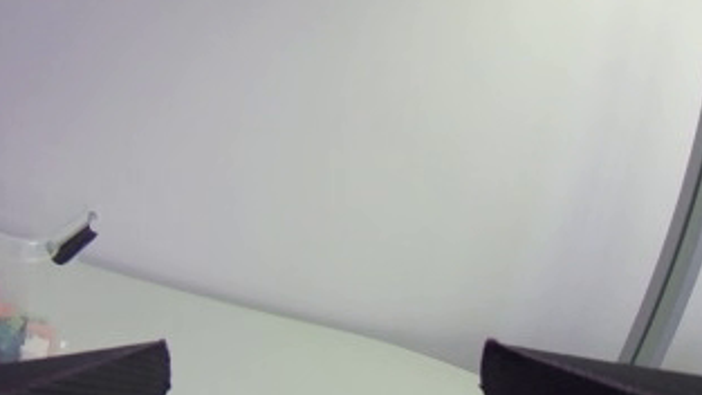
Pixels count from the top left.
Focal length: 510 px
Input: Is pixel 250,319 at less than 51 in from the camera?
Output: Yes
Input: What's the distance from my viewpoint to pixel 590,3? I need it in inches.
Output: 31 in
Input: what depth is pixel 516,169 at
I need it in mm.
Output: 823 mm
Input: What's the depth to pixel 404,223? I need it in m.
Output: 0.82 m
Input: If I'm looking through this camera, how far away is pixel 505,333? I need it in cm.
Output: 87 cm
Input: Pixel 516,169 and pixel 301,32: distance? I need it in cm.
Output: 41 cm
